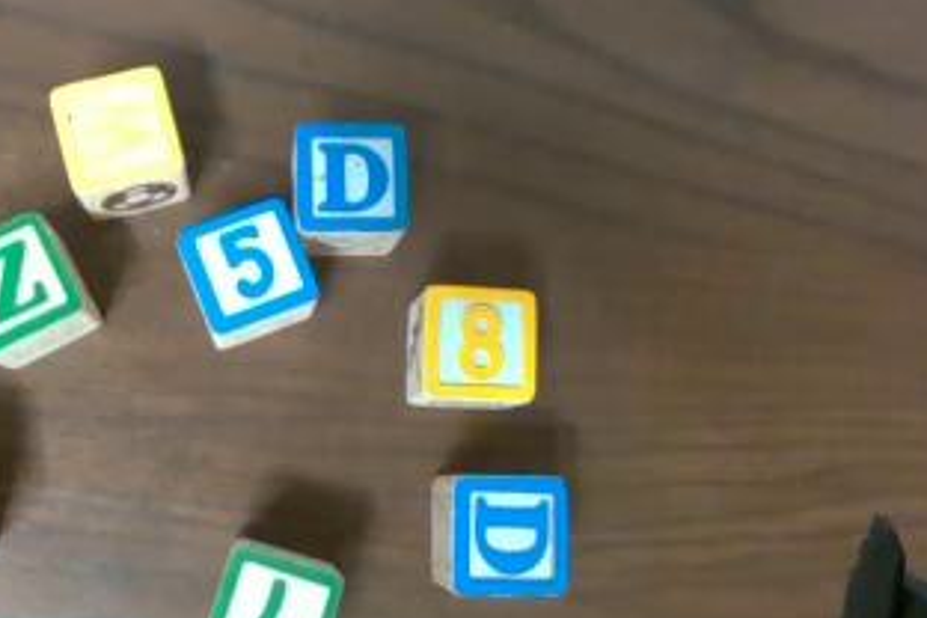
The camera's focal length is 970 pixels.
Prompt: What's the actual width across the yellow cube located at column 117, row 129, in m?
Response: 0.03 metres

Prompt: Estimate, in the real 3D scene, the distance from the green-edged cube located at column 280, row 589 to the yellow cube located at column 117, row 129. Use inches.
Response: 5 inches

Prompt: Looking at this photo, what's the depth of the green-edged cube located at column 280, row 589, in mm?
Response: 245 millimetres

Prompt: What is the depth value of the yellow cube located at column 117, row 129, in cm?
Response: 26 centimetres

